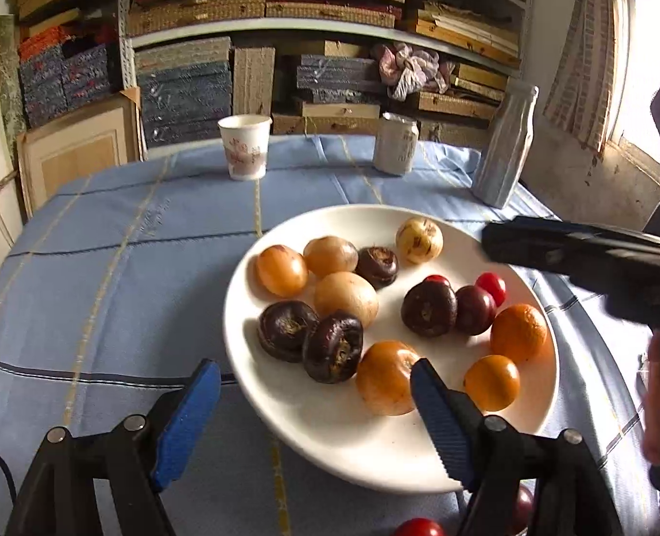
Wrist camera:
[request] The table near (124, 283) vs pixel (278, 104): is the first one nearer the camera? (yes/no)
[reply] Yes
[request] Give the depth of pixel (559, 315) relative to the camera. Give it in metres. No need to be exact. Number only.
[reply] 0.25
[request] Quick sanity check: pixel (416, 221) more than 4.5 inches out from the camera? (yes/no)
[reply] Yes
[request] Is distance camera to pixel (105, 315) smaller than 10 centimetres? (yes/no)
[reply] No
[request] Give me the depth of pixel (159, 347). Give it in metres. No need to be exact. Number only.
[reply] 0.19
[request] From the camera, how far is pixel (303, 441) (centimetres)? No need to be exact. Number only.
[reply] 12
